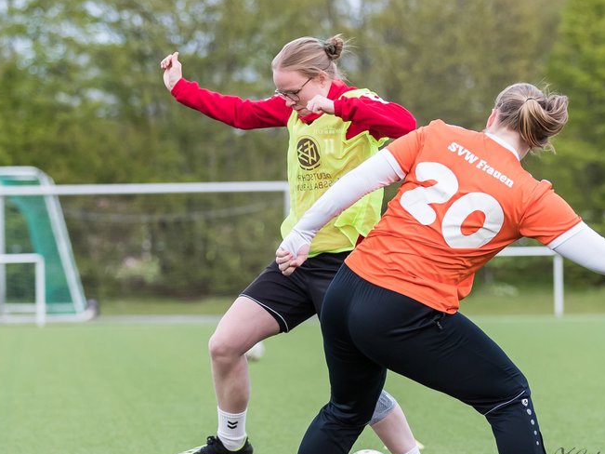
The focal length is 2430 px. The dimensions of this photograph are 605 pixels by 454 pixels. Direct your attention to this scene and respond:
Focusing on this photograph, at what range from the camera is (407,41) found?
48295mm

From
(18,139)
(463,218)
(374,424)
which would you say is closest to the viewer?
(463,218)

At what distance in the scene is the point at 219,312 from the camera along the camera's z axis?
41838 millimetres

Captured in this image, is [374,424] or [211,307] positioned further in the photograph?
[211,307]

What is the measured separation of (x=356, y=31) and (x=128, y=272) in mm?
9169

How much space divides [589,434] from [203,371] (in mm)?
8315

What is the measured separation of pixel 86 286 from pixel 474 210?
35147 mm

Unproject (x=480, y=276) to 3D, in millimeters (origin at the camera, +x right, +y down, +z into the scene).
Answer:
(3469, 972, 47374)

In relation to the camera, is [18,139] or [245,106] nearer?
[245,106]

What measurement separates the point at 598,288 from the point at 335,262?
38.7 meters

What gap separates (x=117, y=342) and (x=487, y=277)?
61.9 feet

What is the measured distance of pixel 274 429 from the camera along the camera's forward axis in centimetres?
1452

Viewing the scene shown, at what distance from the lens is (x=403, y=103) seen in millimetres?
46652

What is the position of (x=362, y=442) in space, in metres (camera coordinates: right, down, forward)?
(0.33, 1.16, 13.06)

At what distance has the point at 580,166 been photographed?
5080 cm

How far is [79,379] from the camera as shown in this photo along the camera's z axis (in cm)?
2054

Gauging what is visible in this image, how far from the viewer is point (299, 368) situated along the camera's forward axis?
22.1m

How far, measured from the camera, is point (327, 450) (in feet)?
27.6

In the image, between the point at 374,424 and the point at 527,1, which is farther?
the point at 527,1

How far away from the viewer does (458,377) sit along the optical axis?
25.5ft

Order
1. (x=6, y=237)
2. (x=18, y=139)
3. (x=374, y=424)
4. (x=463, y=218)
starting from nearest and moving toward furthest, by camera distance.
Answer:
(x=463, y=218), (x=374, y=424), (x=6, y=237), (x=18, y=139)

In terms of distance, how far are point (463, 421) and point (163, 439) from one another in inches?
86.5

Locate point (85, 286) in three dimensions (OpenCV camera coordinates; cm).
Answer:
(-378, 103, 4233)
